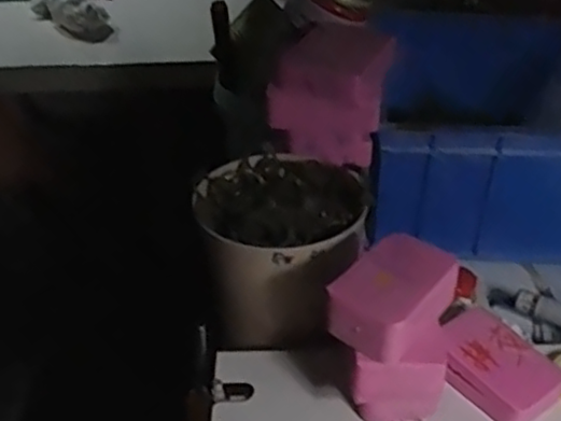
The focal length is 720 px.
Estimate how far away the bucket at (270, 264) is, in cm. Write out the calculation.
Edges: (280, 154), (280, 348)
Actual span ≈ 13.3 cm
Span in pixels = 348 − 154 = 194 px
Distance = focal length × actual span ÷ span in pixels = 720 × 13.3 ÷ 194 = 49.4 cm
